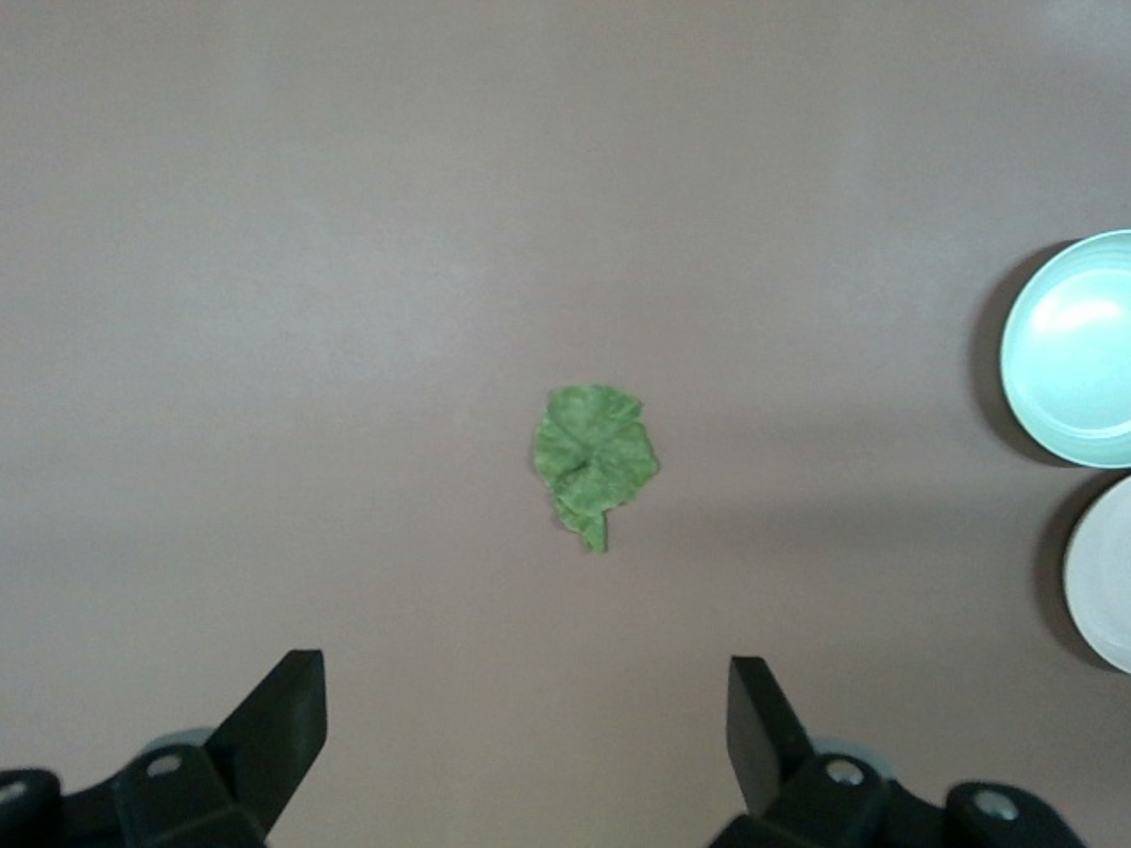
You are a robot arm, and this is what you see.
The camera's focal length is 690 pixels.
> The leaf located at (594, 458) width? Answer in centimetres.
Somewhere near 10.5 centimetres.
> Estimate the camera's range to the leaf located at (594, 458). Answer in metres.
0.608 metres.
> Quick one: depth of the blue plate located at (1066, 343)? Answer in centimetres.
Maybe 58.5 centimetres.
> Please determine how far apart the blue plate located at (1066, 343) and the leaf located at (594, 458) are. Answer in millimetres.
Roughly 419 millimetres.
